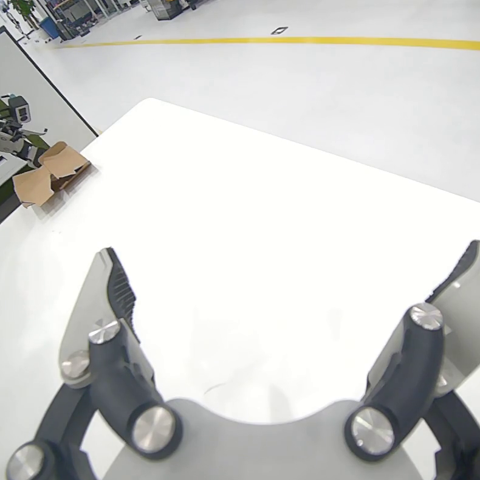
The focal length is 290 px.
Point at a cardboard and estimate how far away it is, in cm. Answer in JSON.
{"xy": [61, 162], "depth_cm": 57.6}
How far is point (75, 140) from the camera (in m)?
1.371
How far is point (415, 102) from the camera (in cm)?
130.3
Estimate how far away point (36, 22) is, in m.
3.484
